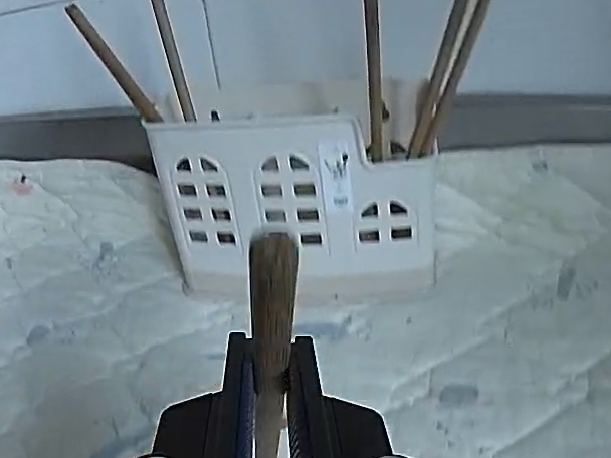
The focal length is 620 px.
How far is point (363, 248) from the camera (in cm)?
42.0
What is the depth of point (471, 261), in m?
0.454
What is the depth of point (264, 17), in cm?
48.4
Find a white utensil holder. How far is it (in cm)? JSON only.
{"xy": [282, 162], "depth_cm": 39.7}
